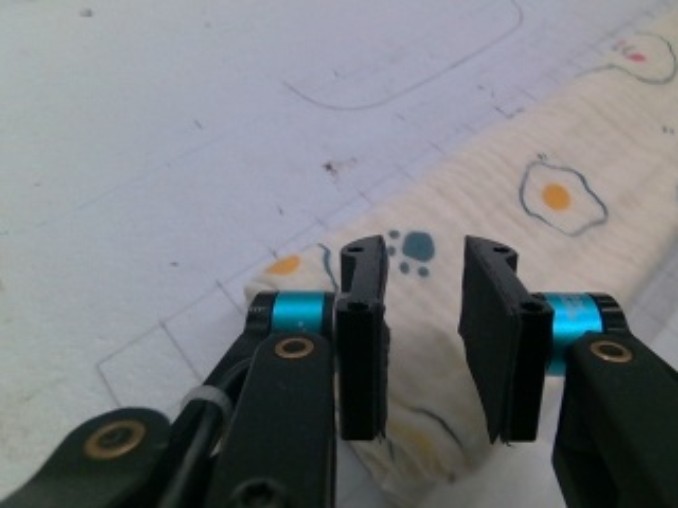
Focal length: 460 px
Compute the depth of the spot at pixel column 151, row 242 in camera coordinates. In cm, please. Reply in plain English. Seen from the camera, the spot at pixel column 151, row 242 lies at a depth of 15.7cm.
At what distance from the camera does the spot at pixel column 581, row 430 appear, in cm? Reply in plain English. Looking through the camera, the spot at pixel column 581, row 430 is about 6.5cm away.
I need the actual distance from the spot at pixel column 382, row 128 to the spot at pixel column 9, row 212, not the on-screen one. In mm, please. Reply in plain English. The distance separating the spot at pixel column 382, row 128 and the spot at pixel column 9, row 212 is roughly 136mm.
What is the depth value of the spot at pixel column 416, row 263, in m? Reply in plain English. The range from the camera to the spot at pixel column 416, row 263 is 0.125m.
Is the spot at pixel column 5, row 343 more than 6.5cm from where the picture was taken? Yes.
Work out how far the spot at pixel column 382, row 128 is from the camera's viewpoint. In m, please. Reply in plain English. Looking through the camera, the spot at pixel column 382, row 128 is about 0.189m away.
